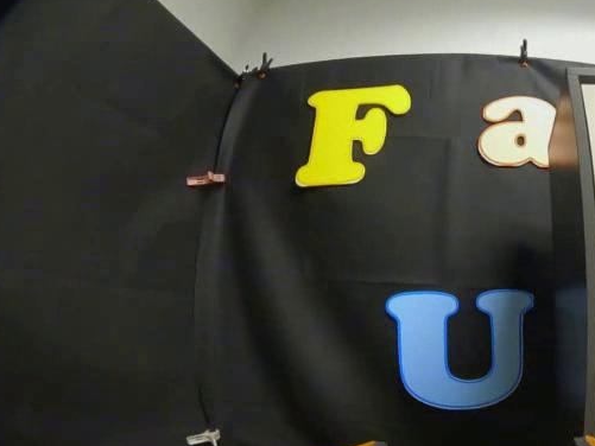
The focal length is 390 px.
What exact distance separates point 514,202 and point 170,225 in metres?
0.80

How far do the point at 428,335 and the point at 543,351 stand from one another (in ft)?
0.85

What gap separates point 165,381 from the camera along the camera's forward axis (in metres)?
0.74

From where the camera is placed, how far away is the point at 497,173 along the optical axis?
77.2 centimetres

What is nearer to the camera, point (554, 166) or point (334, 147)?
point (554, 166)

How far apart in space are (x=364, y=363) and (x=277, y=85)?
889mm

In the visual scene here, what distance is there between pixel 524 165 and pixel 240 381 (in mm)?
889

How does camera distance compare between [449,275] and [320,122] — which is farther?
[320,122]

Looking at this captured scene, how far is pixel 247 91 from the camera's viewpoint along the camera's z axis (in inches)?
43.93

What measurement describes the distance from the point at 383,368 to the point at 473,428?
261 millimetres

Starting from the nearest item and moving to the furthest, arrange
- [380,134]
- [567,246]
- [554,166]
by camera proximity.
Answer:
[567,246] < [554,166] < [380,134]

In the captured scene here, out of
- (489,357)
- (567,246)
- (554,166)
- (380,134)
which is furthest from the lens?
(380,134)

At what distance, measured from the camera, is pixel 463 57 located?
0.90m

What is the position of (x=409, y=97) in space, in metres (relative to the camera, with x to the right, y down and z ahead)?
(0.258, -0.372, 0.911)

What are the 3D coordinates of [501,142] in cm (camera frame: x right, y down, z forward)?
(46.2, -23.0, 78.6)

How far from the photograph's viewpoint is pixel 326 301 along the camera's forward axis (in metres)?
0.86

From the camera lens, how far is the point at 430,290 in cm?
77.4

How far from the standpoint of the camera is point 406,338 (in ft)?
2.51

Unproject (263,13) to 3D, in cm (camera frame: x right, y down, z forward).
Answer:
(-24.9, -90.4, 129.5)

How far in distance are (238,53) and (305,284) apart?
941mm

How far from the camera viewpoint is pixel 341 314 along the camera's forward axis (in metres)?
0.84

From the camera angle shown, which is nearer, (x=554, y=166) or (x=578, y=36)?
(x=554, y=166)

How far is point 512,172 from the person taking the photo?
75.6cm
